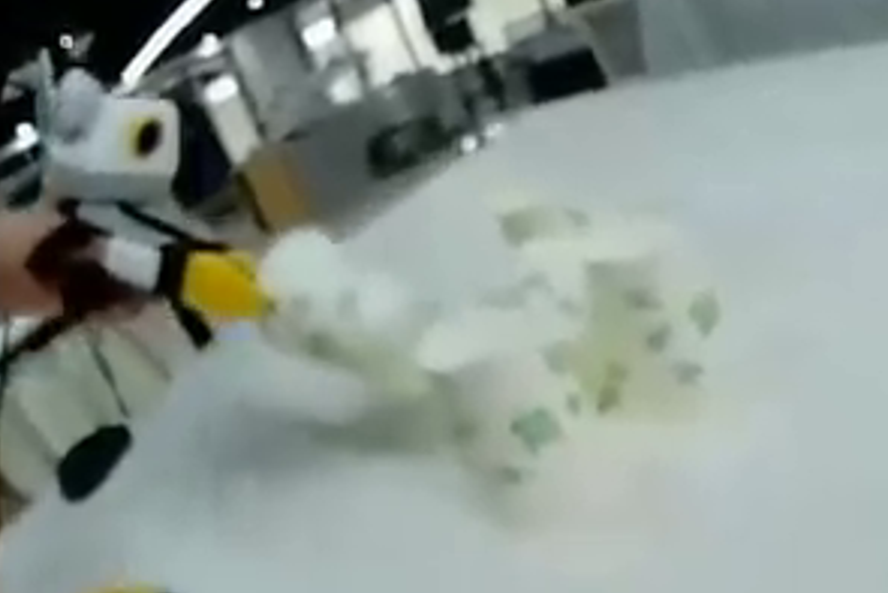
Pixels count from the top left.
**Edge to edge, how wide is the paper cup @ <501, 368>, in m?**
About 0.055 m across.

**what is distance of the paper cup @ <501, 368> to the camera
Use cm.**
The depth is 23.8 cm.

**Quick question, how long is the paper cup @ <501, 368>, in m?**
I'd say 0.082 m.

